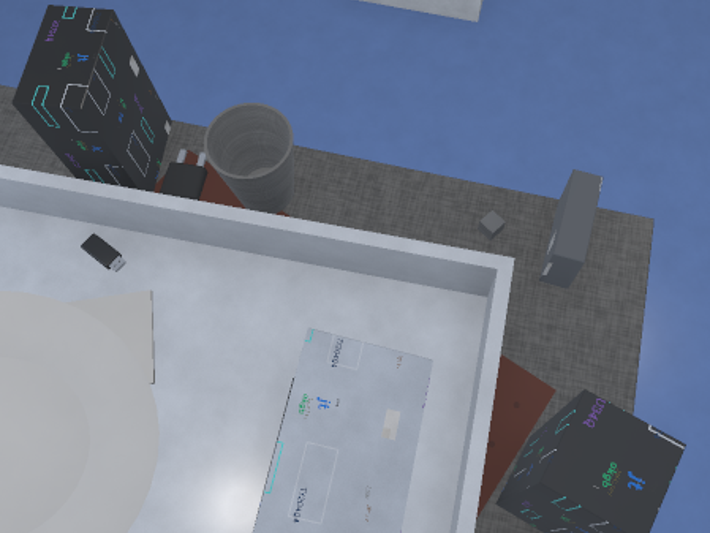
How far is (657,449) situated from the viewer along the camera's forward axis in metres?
0.41

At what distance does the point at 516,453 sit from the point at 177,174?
1.415ft

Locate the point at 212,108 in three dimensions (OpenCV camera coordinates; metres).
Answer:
(-0.323, -0.360, 1.592)

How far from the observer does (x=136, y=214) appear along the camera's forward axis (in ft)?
2.18

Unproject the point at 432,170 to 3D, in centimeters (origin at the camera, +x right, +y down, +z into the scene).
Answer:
(17.0, -21.1, 149.9)

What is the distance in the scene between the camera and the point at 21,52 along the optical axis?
5.515ft

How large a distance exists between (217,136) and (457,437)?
1.165 ft

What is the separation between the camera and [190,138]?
0.75m

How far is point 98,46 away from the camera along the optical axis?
0.59m

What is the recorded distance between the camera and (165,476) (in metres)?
0.61

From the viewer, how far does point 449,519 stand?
0.58 meters

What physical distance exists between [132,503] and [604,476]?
1.204ft

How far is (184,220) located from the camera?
0.65 meters

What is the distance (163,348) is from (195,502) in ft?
0.47
